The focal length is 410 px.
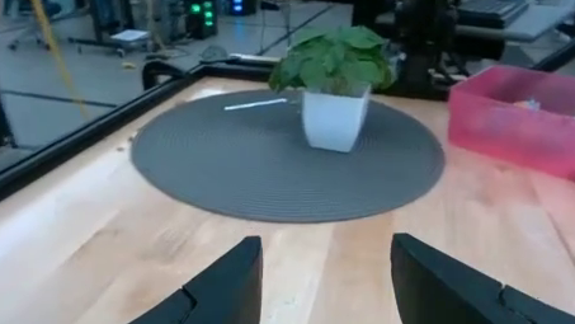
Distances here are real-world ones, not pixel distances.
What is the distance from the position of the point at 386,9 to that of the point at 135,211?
0.86 m

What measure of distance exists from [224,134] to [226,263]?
444mm

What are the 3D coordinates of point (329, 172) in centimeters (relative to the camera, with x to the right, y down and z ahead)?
(4.4, 1.1, 43.9)

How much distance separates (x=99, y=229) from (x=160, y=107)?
0.29 metres

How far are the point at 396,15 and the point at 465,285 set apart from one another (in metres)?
0.64

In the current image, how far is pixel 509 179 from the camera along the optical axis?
43.9 centimetres

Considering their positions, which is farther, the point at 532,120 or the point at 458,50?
the point at 458,50

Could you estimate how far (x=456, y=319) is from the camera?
0.07 m

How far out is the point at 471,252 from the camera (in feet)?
1.08

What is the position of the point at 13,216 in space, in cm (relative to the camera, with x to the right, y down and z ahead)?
(-24.2, 4.8, 35.7)

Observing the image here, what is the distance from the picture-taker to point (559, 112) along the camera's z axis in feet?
1.86

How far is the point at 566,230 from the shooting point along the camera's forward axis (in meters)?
0.36

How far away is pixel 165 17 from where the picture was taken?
3.79m

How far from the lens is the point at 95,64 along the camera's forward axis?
3.44 metres

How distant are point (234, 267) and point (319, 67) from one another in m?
0.37

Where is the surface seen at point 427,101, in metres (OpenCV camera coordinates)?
(0.219, -0.096, 0.649)

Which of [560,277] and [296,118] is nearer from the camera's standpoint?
[560,277]

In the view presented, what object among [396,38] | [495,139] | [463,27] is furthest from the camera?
[463,27]

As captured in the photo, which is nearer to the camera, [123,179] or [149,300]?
[149,300]

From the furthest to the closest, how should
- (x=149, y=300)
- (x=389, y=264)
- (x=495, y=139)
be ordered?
(x=495, y=139) → (x=389, y=264) → (x=149, y=300)

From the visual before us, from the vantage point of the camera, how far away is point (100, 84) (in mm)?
2962

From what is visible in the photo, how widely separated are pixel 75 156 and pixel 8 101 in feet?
9.13

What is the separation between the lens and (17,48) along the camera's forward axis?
3839 millimetres
